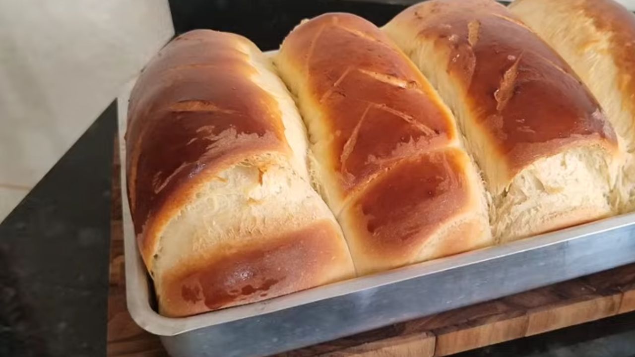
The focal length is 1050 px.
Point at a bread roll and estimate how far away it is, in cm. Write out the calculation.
Location: (222, 180)
Endpoints: (185, 35), (258, 300)
Span in the image = √((258 - 185)² + (300 - 35)²) = 275 px
Real span ≈ 18.0 cm
Distance = focal length × real span / span in the image = 1050 × 18.0 / 275 = 68.7 cm
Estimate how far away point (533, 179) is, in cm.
71.0
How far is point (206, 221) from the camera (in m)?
0.68
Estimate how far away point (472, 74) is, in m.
0.76
